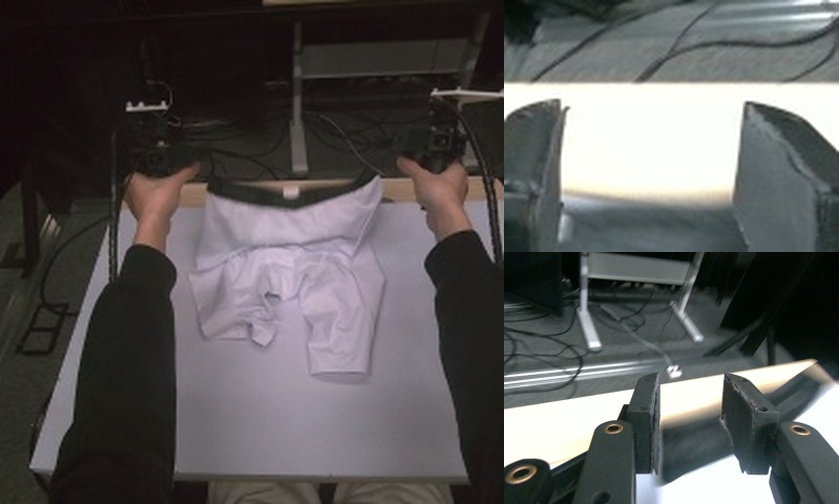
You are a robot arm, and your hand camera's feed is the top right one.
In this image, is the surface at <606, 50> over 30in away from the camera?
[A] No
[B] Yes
[B]

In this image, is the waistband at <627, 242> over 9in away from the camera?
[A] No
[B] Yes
[B]

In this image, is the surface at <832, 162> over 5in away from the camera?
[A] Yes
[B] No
[B]

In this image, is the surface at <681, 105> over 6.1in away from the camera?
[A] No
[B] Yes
[B]

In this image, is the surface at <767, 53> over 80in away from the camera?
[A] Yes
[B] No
[B]

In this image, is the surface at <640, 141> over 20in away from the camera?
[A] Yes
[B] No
[B]

